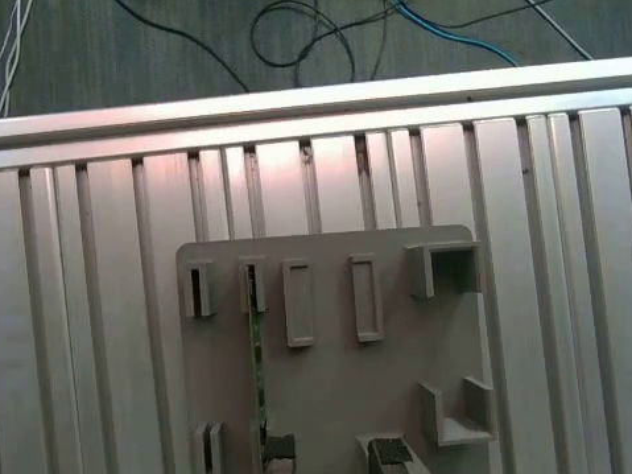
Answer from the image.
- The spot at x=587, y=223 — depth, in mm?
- About 387 mm.
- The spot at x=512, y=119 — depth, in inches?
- About 15.2 in.
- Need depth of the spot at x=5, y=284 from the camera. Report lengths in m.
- About 0.354 m.
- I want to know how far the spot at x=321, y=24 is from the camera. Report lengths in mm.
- About 1241 mm.
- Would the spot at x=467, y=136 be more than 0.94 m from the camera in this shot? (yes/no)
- No.
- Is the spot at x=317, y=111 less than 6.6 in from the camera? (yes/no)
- No.
